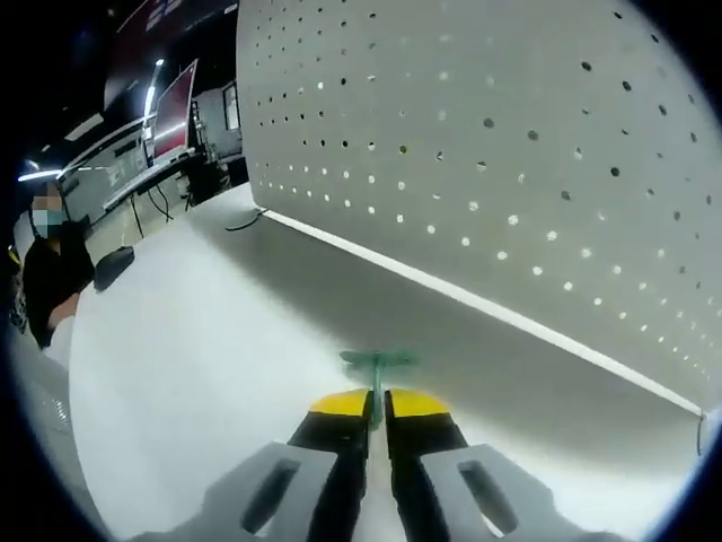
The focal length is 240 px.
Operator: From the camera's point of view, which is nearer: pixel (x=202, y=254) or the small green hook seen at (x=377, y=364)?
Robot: the small green hook seen at (x=377, y=364)
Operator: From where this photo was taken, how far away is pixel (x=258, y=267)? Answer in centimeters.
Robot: approximately 21.1 centimeters
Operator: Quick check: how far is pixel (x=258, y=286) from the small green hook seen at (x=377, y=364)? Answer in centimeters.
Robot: approximately 12.3 centimeters
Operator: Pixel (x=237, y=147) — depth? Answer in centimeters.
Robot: approximately 275.2 centimeters
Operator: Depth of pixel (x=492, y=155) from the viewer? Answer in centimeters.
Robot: approximately 10.7 centimeters
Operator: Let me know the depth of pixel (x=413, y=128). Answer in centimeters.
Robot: approximately 12.6 centimeters
